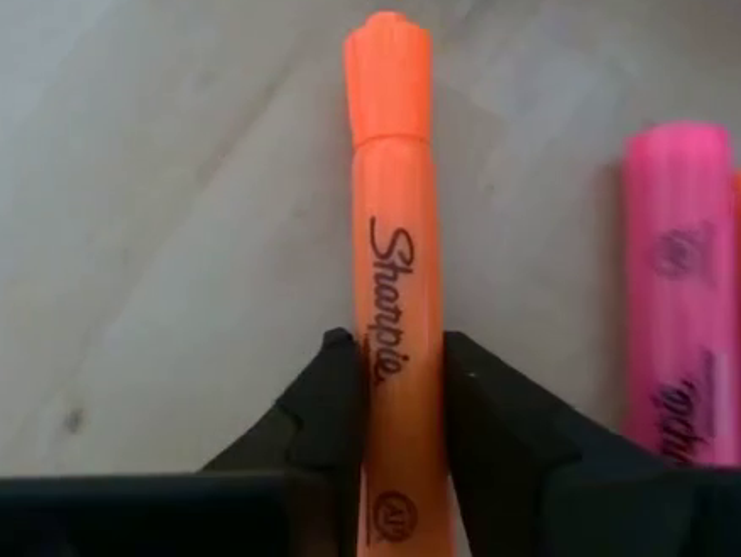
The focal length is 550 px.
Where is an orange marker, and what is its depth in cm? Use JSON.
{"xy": [388, 253], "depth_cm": 9.3}
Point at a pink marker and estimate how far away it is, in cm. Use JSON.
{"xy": [679, 286], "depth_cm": 8.8}
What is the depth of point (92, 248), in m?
0.110
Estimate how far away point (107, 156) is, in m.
0.113
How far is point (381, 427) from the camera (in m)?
0.089
